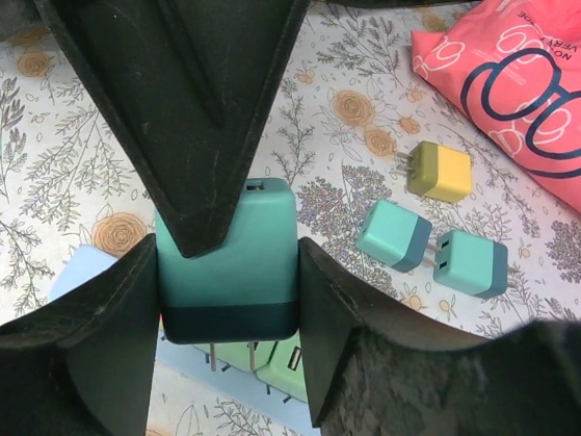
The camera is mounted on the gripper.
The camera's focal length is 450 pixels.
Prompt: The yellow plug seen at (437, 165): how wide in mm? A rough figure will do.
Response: 55

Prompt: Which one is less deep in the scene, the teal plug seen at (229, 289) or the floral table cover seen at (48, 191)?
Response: teal plug

